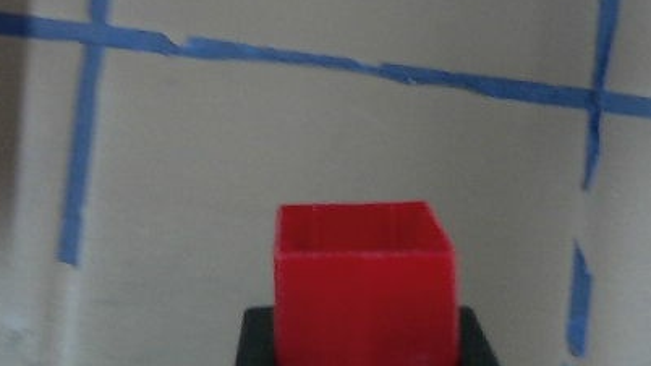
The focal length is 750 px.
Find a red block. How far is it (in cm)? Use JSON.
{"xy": [366, 305], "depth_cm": 13.0}
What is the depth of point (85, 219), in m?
0.339
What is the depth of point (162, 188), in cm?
34.1
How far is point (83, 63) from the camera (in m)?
0.340
